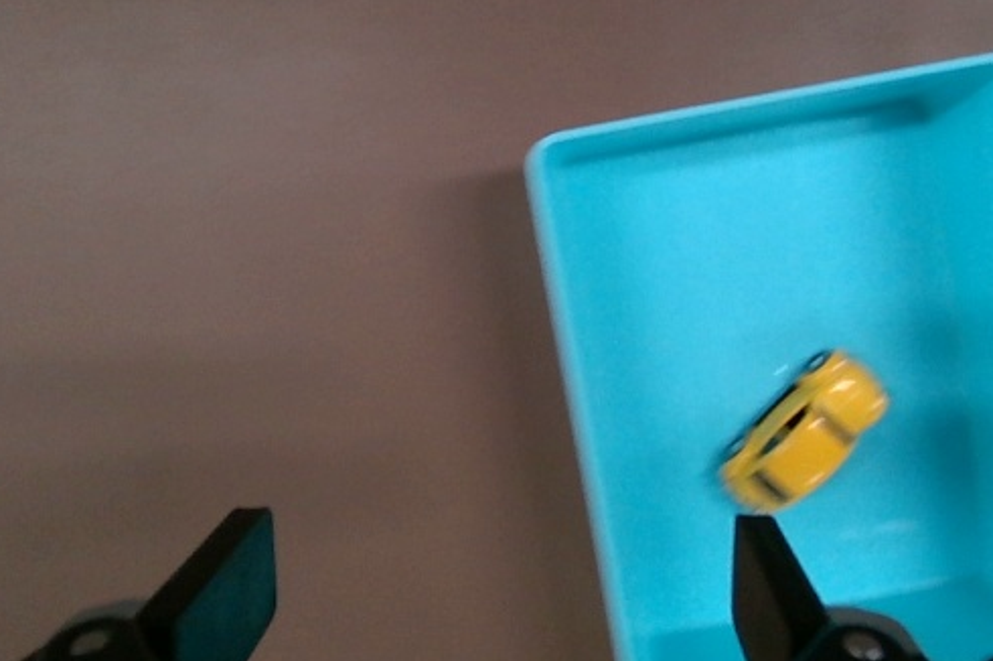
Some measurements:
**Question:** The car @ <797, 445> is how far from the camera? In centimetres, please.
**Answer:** ~43.0cm.

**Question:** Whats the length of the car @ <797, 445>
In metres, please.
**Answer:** ~0.104m.

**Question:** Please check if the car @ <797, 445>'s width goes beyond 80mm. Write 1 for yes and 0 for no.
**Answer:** 0

